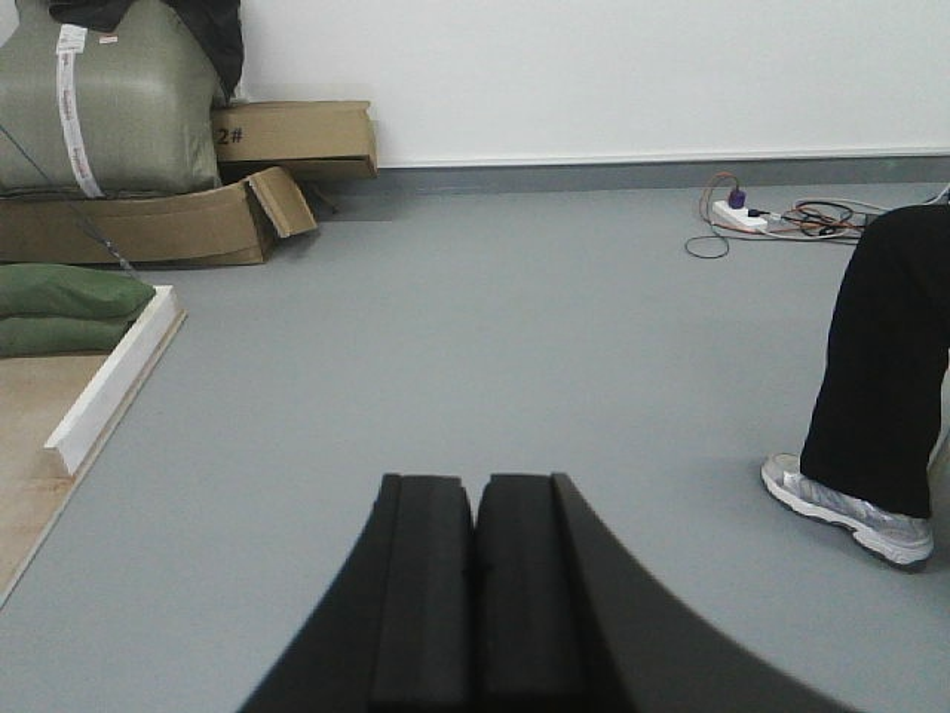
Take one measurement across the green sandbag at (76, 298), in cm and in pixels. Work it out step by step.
Real size ≈ 12.8 cm
Edge pixels: (76, 317), (77, 267)
Size in the image = sqrt((77 - 76)^2 + (317 - 267)^2) = 50 px
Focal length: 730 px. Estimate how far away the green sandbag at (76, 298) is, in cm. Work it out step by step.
Depth = focal length * real size / size in the image = 730 * 12.8 / 50 = 186.9 cm
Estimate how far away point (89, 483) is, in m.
1.453
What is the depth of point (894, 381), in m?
1.172
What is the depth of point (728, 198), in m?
2.546
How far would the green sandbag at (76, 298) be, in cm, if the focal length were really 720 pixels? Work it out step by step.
Depth = focal length * real size / size in the image = 720 * 12.8 / 50 = 184.3 cm
